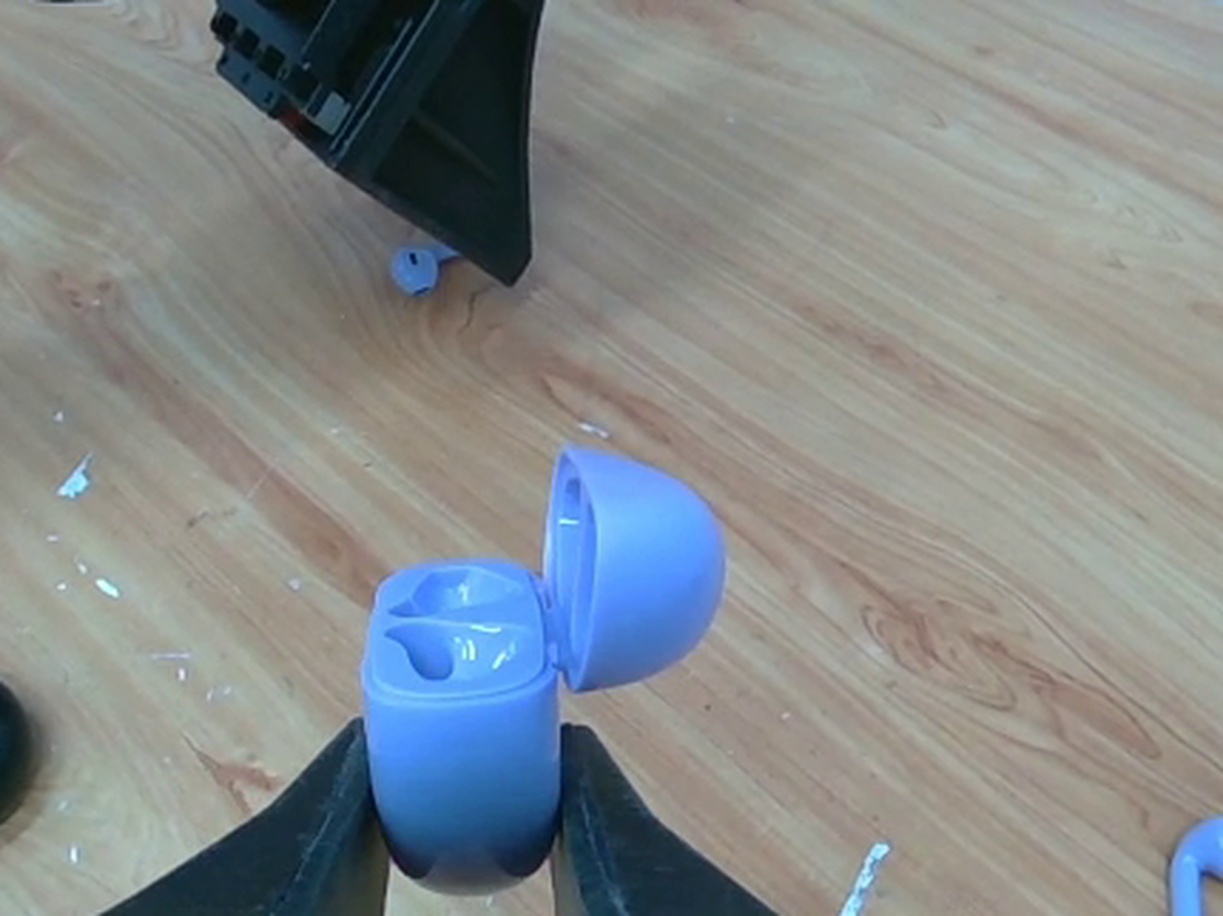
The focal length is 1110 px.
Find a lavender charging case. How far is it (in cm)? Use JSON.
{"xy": [476, 644], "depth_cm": 11.3}
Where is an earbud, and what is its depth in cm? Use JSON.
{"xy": [1215, 849], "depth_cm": 26.3}
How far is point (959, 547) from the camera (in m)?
0.320
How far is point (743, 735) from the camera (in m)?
0.291
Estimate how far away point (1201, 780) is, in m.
0.282
